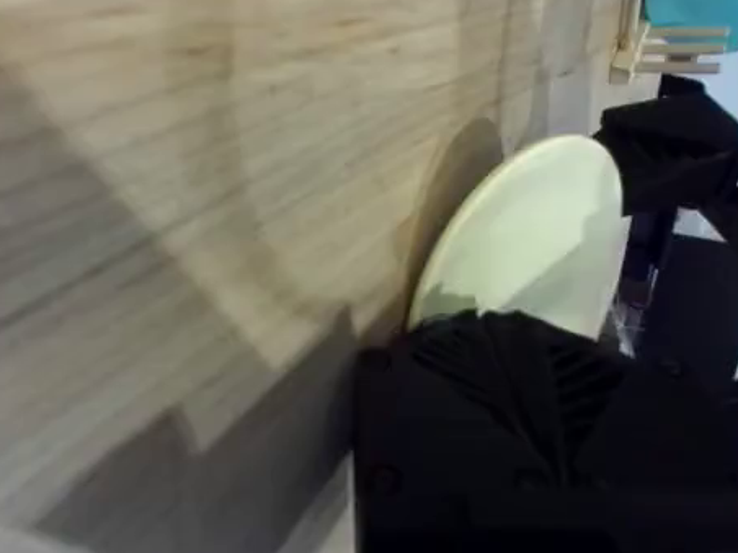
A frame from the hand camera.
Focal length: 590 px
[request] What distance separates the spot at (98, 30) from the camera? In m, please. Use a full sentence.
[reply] In camera coordinates, the spot at (98, 30) has a depth of 0.073 metres.
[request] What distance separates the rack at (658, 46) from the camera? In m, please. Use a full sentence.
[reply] In camera coordinates, the rack at (658, 46) has a depth of 0.481 metres.
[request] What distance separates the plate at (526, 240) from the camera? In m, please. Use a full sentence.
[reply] In camera coordinates, the plate at (526, 240) has a depth of 0.204 metres.
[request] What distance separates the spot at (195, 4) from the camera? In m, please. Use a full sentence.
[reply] In camera coordinates, the spot at (195, 4) has a depth of 0.086 metres.
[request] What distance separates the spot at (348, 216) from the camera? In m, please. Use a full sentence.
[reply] In camera coordinates, the spot at (348, 216) has a depth of 0.141 metres.
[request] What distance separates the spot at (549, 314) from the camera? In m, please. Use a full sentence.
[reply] In camera coordinates, the spot at (549, 314) has a depth of 0.223 metres.
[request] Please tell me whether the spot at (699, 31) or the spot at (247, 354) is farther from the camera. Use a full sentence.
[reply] Of the spot at (699, 31) and the spot at (247, 354), the one with the larger depth is the spot at (699, 31).
